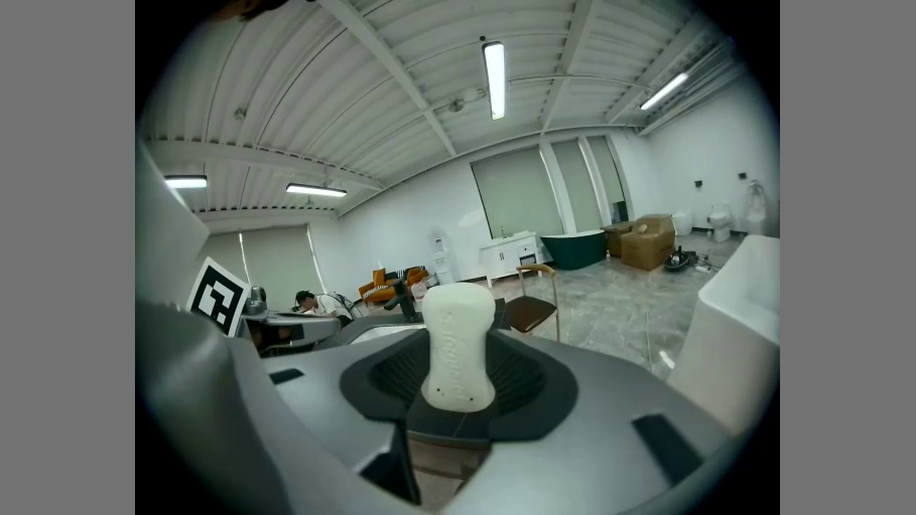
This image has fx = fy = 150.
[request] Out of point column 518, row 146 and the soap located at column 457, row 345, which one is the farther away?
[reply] point column 518, row 146
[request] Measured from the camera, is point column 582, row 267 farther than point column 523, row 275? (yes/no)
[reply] No
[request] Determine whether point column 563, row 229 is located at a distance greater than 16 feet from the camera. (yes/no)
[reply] No
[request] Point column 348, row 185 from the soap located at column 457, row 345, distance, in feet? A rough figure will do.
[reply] 13
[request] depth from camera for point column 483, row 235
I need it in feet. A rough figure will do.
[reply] 10
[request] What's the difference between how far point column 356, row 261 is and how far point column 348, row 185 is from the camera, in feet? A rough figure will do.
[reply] 4
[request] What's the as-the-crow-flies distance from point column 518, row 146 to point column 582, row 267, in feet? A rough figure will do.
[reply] 8
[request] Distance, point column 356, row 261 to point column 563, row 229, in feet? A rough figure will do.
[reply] 17
